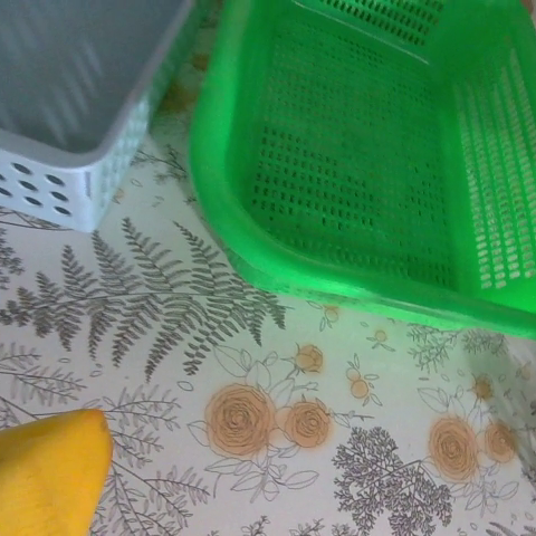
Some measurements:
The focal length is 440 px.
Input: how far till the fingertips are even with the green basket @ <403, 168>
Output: In the gripper's forward direction, the gap from the tips to the green basket @ <403, 168> measures 316 millimeters.
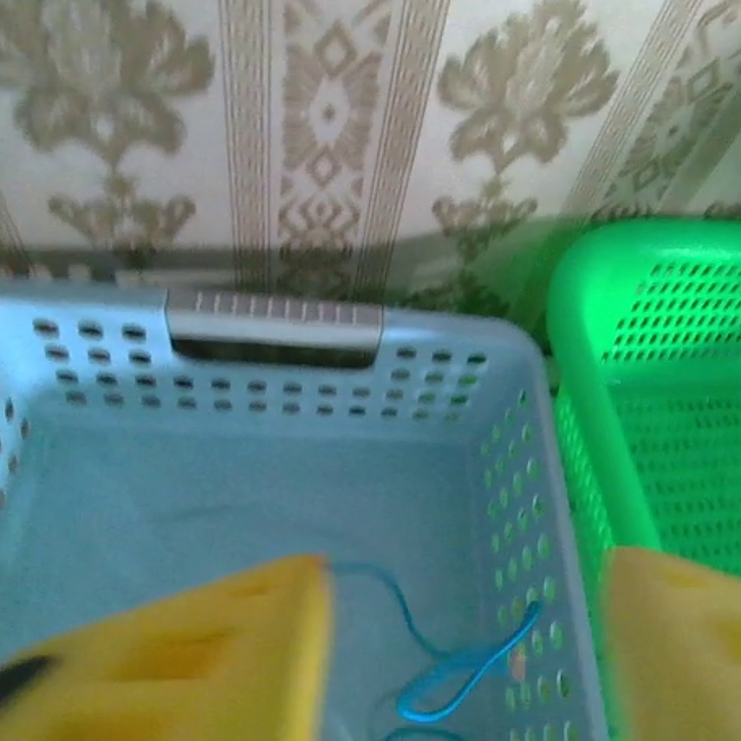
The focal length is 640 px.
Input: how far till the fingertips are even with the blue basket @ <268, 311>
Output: In the gripper's forward direction, the gap from the tips to the blue basket @ <268, 311> measures 153 millimeters.
